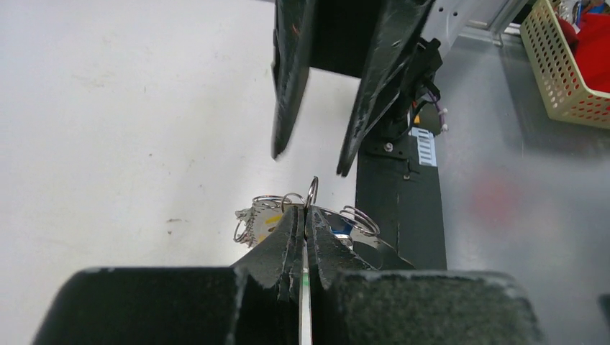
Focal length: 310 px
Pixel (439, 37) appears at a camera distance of sixteen inches.
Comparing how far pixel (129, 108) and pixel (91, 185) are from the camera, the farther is pixel (129, 108).
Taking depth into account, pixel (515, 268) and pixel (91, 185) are twenty-three inches apart.
